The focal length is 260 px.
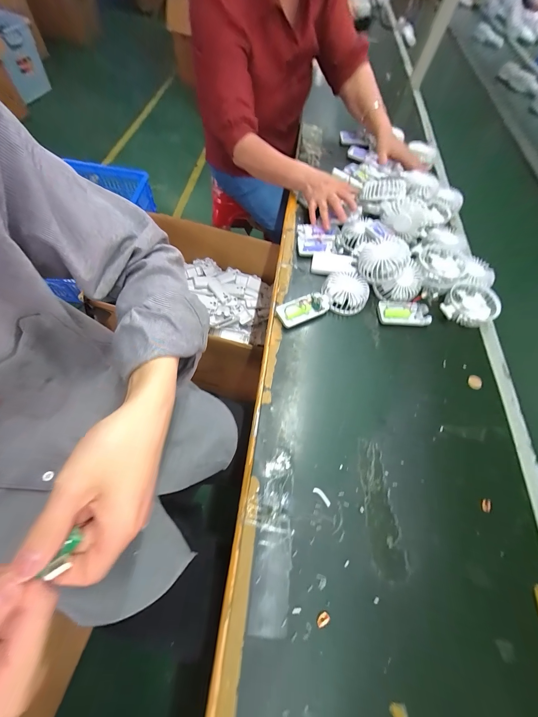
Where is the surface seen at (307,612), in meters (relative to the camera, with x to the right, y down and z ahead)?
(0.044, 0.293, 0.300)

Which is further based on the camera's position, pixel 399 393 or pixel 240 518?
pixel 399 393

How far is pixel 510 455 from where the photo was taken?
0.393 metres

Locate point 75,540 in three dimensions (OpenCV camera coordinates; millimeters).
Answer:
(-137, 129, 185)

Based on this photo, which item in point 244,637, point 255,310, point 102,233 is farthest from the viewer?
point 255,310

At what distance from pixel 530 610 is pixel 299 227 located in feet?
2.260

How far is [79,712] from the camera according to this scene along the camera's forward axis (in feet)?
2.184

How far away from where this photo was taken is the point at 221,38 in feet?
1.732

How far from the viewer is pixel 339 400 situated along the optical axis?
0.413 metres

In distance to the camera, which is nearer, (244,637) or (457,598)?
(244,637)

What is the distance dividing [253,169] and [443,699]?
92.0 cm

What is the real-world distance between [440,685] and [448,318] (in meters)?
0.497

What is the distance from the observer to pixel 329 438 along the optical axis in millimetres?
393

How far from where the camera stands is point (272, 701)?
267mm

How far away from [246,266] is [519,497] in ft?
2.899

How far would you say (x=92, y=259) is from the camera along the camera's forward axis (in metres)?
0.248

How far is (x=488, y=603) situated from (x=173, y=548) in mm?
424

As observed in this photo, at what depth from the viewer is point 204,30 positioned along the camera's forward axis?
1.778 ft

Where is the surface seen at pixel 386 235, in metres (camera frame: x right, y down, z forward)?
(0.225, -0.236, 0.500)

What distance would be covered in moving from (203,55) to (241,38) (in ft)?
0.402

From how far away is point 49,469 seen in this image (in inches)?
12.51

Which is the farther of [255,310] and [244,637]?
[255,310]

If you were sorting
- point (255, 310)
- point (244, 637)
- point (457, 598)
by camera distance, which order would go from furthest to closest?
1. point (255, 310)
2. point (457, 598)
3. point (244, 637)
